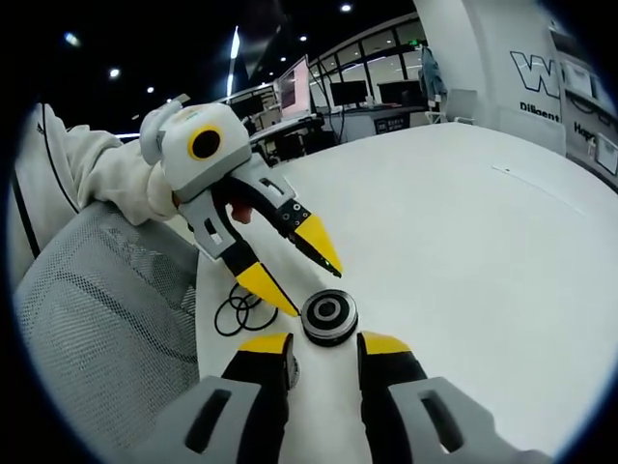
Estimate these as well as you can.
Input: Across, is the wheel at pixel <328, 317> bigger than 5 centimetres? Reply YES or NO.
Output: NO
